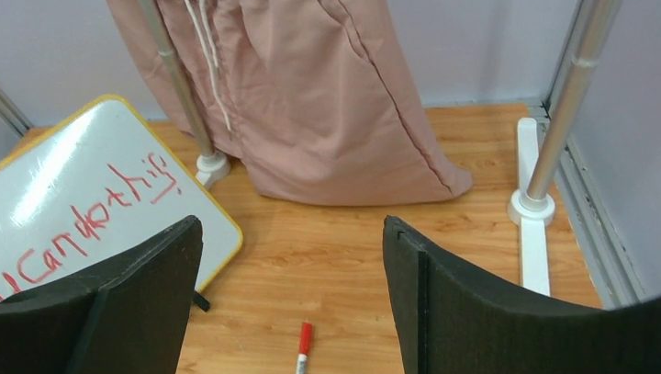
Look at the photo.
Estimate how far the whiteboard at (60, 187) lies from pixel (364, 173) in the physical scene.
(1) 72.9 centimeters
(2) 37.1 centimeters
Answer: 2
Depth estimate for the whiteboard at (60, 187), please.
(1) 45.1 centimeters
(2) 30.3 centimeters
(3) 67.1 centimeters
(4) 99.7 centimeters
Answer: 1
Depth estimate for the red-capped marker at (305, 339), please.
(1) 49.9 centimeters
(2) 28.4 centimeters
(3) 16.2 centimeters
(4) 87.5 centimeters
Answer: 1
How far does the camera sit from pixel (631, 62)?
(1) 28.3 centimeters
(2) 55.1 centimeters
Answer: 2
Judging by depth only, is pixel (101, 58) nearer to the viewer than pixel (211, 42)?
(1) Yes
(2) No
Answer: 2
